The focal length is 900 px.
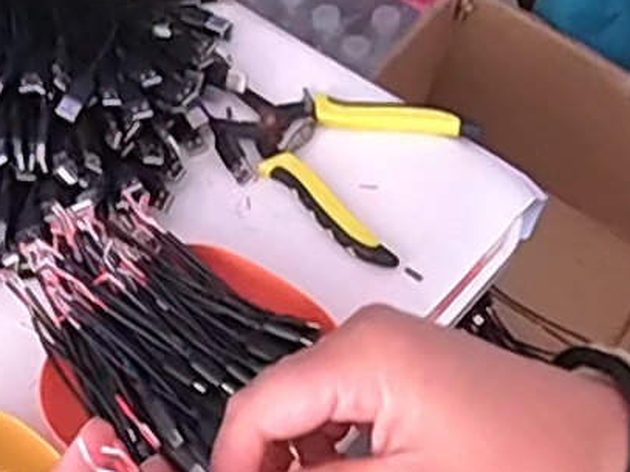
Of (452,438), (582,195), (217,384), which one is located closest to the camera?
(452,438)

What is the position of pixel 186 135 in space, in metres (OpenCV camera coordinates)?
(-0.080, -0.062, 0.560)

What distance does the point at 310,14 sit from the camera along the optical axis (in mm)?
1040

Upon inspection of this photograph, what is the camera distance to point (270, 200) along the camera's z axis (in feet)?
1.768

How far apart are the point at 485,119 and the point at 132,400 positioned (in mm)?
545

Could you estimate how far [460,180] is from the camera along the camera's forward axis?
0.542 metres

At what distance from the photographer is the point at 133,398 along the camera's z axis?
42.1cm

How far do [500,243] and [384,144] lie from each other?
95 mm

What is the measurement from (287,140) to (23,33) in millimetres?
180

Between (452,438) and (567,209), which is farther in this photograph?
(567,209)

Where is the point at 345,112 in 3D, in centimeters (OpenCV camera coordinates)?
(1.8, -7.6, 56.9)

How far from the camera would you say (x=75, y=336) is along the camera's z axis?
44.1cm

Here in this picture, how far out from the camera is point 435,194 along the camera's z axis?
1.755ft

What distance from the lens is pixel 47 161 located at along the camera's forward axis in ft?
1.655

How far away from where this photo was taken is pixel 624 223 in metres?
0.861

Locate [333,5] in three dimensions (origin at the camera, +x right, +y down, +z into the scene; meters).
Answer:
(0.019, -0.259, 1.044)

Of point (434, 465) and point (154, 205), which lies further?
point (154, 205)

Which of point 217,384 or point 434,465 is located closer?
point 434,465

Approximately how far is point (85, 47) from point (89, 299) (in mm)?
193

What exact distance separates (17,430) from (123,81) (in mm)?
221

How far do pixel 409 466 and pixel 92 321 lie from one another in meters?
0.223

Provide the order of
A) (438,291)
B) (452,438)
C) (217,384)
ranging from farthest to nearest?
(438,291), (217,384), (452,438)

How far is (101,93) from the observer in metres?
0.538
